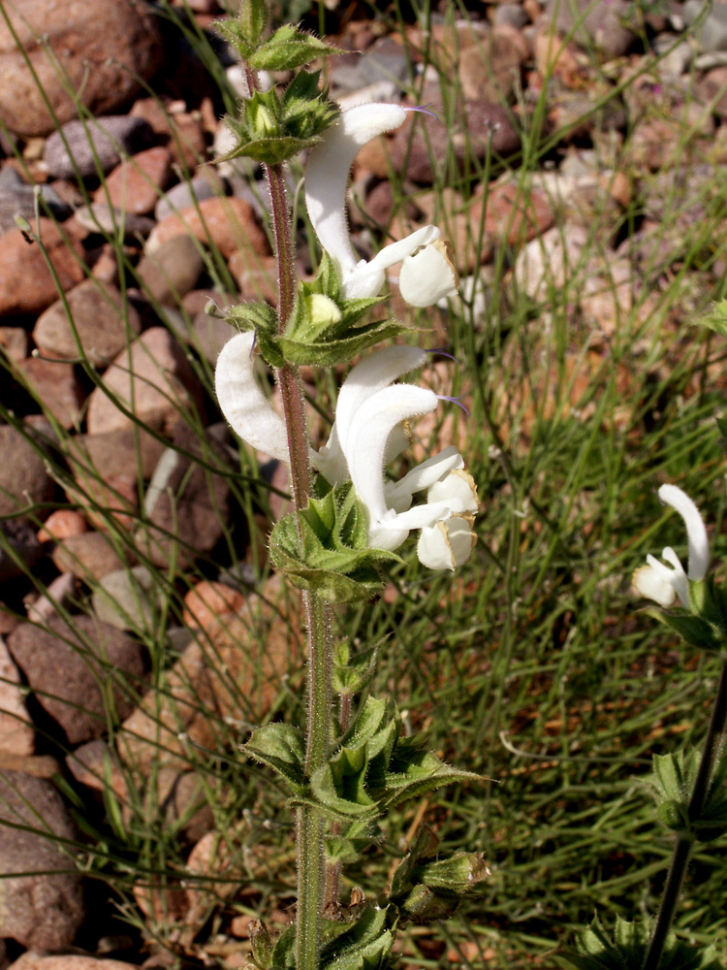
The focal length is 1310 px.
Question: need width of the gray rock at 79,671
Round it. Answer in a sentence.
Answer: It measures about 5 cm.

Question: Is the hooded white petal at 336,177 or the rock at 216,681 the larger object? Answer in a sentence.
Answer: It's the rock.

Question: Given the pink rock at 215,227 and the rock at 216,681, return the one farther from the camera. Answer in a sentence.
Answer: The pink rock lies farther out.

